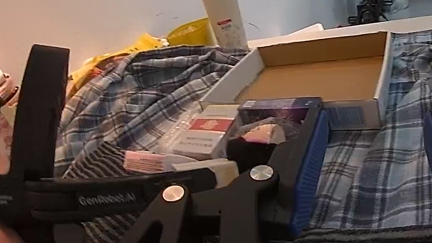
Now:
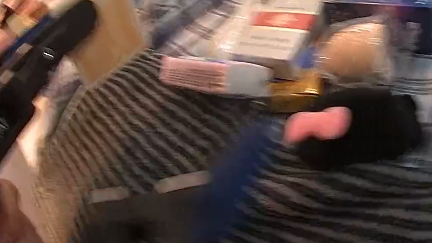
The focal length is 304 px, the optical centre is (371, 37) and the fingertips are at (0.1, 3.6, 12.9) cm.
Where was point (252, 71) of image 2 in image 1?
[184, 161]
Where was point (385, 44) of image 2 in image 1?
[277, 139]
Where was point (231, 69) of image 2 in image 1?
[167, 159]
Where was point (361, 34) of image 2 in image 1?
[258, 133]
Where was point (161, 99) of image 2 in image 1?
[124, 181]
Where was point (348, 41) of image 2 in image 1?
[248, 139]
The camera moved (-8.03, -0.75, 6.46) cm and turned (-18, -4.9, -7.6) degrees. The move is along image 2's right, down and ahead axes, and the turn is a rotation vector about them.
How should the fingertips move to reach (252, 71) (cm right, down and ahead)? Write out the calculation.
Same point in image 1: (184, 161)
Lens distortion: too large to triangulate
Depth ≈ 19.8 cm
Right of the camera ≈ -8.2 cm
Down from the camera ≈ 2.3 cm
Offset = (right, down, depth) - fingertips = (-8.2, 2.3, 19.8) - (0.1, 3.6, 12.9) = (-8.3, -1.3, 6.9) cm
Between the fingers? no
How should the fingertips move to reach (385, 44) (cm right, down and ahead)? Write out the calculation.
Same point in image 1: (277, 139)
Lens distortion: too large to triangulate
Depth ≈ 22.1 cm
Right of the camera = (x - centre x) * depth / focal length = (385 - 371) * 22.1 / 304 = 1.0 cm
Down from the camera = (y - centre y) * depth / focal length = (44 - 37) * 22.1 / 304 = 0.5 cm
Offset = (right, down, depth) - fingertips = (1.0, 0.5, 22.1) - (0.1, 3.6, 12.9) = (0.9, -3.1, 9.2) cm
Between the fingers? no
